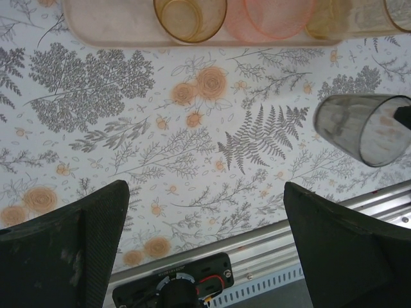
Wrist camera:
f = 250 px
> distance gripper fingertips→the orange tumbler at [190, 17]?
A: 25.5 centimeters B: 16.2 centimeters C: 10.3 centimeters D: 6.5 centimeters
A
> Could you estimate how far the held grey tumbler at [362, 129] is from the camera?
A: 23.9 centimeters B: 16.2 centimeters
A
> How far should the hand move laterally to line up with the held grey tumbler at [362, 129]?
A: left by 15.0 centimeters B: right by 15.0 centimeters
B
